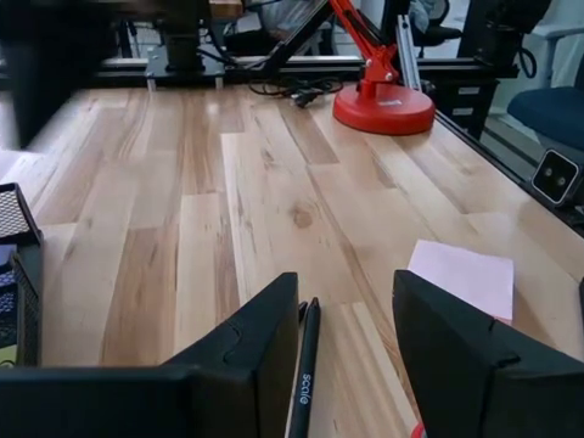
Which has more distance from the camera: pixel (422, 348) or pixel (505, 314)? Tell me briefly.
Answer:
Between pixel (422, 348) and pixel (505, 314), the one that lies farther from the camera is pixel (505, 314).
What depth would a depth sensor at the camera report for the black pen at (307, 372)? Tell me briefly.
Answer:
Measured from the camera, the black pen at (307, 372) is 238 mm away.
Measure the straight-line distance from pixel (582, 72) to the black pen at (307, 372). Tell me briefly.
Answer:
The black pen at (307, 372) lies at a distance from pixel (582, 72) of about 2266 mm.
Which one is more in the foreground, pixel (582, 72) or pixel (245, 97)? Tell me briefly.
Answer:
Checking pixel (582, 72) against pixel (245, 97), the one with less depth is pixel (245, 97).
What's the z-distance of pixel (389, 35) from the camera? Tell me briefly.
Answer:
The range from the camera to pixel (389, 35) is 685 mm.
Tell me how far into the scene pixel (269, 117) sits, measured from the camera. Tell me briefly.
Answer:
The range from the camera to pixel (269, 117) is 575 mm.
How far away from the viewer does pixel (59, 187) sit? Tell me briefly.
Answer:
The estimated depth of pixel (59, 187) from the camera is 409 mm.
How far is pixel (245, 97) to pixel (422, 348)? Tell me briefly.
Answer:
A string stretched from pixel (245, 97) to pixel (422, 348) would measure 608 mm.
